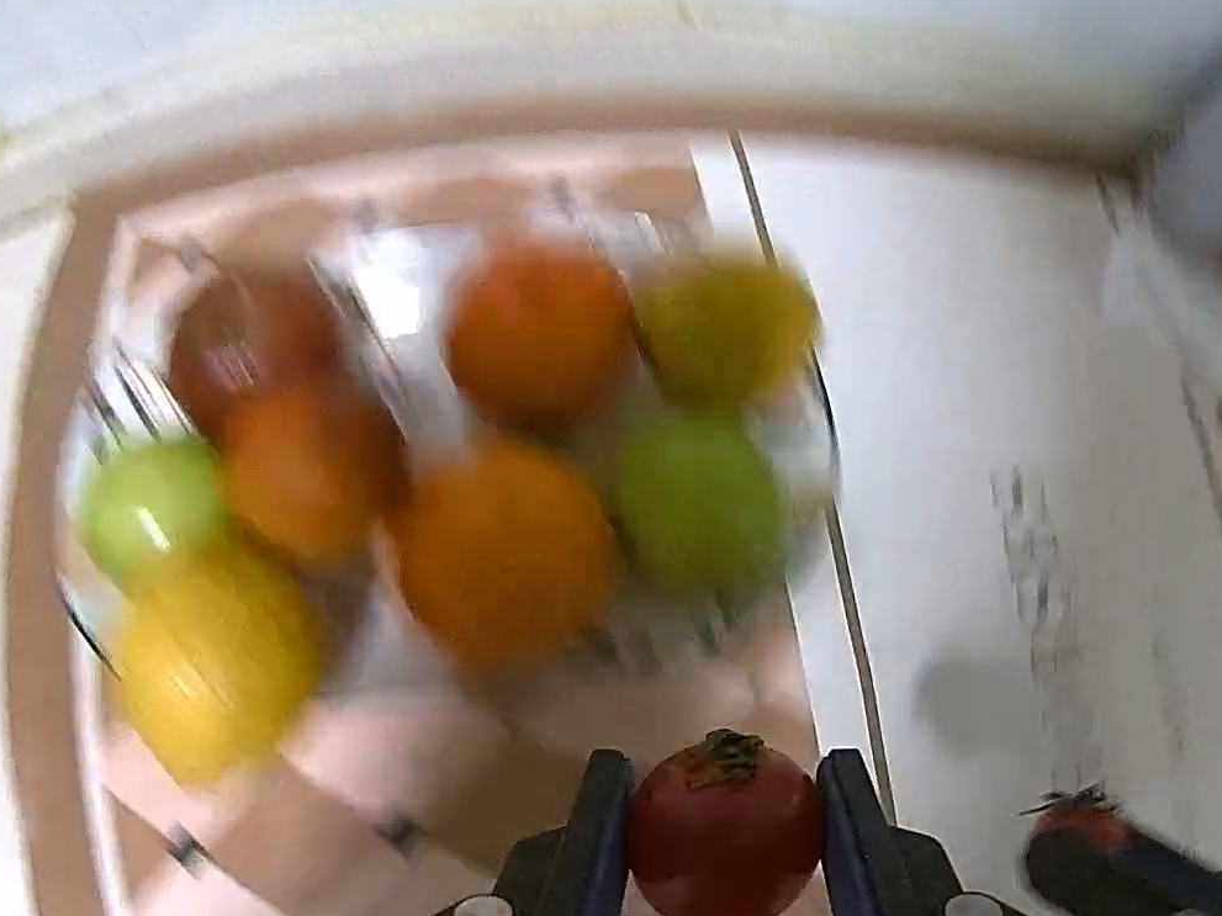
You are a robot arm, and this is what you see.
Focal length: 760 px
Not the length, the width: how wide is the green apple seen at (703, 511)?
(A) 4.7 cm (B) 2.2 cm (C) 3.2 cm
(A)

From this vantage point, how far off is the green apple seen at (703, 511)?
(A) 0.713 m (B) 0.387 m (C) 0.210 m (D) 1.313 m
(C)

